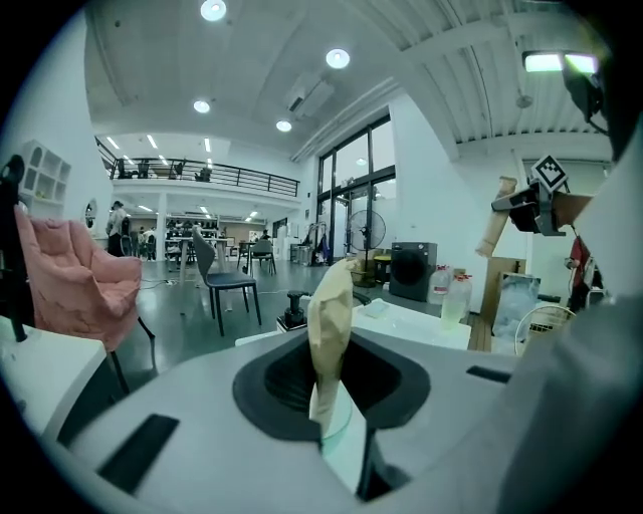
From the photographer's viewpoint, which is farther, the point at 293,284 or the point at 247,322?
the point at 293,284

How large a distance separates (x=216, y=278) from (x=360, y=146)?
4.99m

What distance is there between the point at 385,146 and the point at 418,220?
234.8cm

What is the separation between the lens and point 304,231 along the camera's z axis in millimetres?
5800

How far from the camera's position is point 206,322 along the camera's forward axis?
106.9cm

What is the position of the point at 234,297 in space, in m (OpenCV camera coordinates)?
(-1.141, 0.555, 1.730)

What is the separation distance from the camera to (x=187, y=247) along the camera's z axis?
1.10 meters

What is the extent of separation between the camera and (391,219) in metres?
3.38

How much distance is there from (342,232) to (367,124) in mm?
3424

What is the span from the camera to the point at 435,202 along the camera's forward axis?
2.25m

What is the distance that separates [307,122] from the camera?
4.50 meters

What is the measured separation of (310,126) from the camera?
15.420ft

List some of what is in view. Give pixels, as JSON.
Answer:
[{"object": "cup", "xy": [342, 440]}]

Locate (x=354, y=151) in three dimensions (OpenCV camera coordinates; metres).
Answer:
(0.947, -3.266, 4.191)

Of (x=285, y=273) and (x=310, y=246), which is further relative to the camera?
(x=310, y=246)

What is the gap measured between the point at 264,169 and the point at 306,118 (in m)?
2.50

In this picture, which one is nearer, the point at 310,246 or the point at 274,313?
the point at 274,313

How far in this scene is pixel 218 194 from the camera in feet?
14.31
